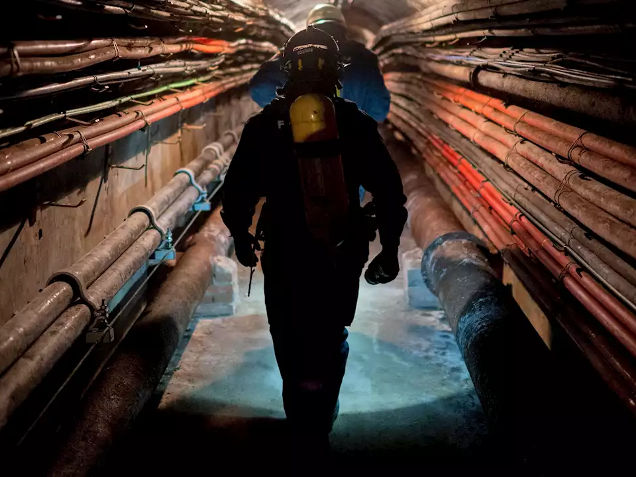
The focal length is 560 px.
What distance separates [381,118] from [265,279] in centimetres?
267

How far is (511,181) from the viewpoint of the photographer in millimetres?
4921

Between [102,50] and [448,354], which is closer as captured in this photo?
[102,50]

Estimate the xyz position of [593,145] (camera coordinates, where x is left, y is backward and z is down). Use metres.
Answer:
(-1.73, -3.50, -0.58)

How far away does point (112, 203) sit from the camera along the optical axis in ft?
18.0

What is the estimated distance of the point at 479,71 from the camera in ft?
18.6

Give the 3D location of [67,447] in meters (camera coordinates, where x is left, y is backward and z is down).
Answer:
(1.24, -2.74, 1.04)

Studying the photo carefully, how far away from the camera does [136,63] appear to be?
4936 mm

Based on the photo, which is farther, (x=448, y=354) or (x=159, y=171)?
(x=159, y=171)

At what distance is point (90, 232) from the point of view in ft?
16.3

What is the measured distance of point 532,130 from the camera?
451 centimetres

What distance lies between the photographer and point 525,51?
4695mm

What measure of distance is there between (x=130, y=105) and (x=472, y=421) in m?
3.97

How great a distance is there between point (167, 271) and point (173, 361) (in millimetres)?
1670

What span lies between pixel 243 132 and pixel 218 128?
8401 millimetres

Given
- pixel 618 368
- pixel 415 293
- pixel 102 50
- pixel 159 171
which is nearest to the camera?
pixel 618 368

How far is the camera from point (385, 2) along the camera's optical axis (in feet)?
44.3

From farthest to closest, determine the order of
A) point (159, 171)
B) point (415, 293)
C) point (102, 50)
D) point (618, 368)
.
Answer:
1. point (159, 171)
2. point (415, 293)
3. point (102, 50)
4. point (618, 368)

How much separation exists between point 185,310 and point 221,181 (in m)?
4.38

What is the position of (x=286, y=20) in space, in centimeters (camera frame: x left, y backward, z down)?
(84, -1475, -580)

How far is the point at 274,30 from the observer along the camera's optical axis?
13515 millimetres

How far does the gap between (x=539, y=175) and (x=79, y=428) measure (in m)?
3.58
